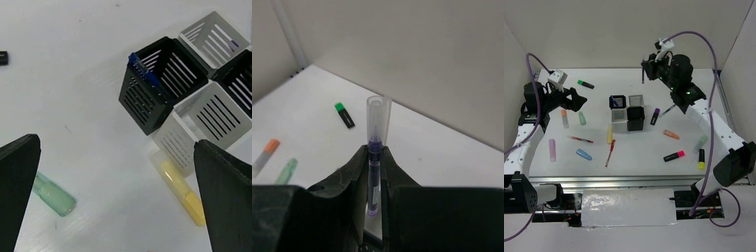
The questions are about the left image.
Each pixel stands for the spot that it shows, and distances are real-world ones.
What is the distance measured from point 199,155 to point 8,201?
0.286ft

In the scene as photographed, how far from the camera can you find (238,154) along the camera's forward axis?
446 millimetres

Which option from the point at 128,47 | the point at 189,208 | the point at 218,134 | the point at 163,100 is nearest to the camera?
the point at 163,100

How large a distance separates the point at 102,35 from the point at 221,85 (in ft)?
0.78

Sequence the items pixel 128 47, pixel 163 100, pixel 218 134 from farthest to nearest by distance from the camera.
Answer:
pixel 128 47, pixel 218 134, pixel 163 100

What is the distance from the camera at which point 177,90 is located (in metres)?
0.44

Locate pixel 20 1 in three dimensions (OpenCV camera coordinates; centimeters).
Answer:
(-19.0, -22.5, 49.9)

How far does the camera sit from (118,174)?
0.41 m

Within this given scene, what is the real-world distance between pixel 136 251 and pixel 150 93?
0.20 metres

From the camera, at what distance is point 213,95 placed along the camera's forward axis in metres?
0.38

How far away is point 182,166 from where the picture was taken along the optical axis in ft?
1.31

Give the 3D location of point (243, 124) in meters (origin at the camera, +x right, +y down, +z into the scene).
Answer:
(0.150, -0.002, 0.362)

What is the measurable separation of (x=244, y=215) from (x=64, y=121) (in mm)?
363

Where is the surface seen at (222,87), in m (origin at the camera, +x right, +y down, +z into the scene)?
(0.123, -0.049, 0.360)

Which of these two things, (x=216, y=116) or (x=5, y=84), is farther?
(x=5, y=84)

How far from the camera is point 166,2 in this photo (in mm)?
550

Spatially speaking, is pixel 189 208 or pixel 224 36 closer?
pixel 189 208

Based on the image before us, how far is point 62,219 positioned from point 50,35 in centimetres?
30.0

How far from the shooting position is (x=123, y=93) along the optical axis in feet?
1.37

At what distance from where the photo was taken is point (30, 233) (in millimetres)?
363

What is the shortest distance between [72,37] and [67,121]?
6.21 inches

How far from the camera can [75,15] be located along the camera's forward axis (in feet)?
1.66

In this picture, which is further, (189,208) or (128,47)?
(128,47)
